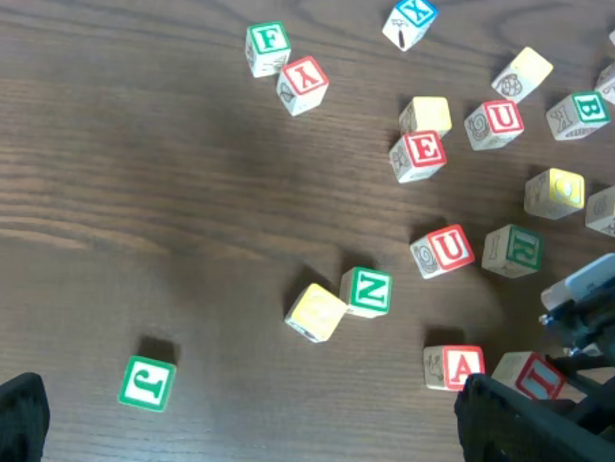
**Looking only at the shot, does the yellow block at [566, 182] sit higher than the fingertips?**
yes

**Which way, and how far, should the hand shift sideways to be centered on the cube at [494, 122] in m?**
right 0.205

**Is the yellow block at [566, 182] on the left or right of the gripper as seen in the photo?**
right

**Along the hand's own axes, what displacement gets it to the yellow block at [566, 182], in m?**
right 0.258, then down 0.039, then forward 0.271

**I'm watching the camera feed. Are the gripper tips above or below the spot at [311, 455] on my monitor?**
above

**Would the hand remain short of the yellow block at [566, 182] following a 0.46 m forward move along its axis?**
no

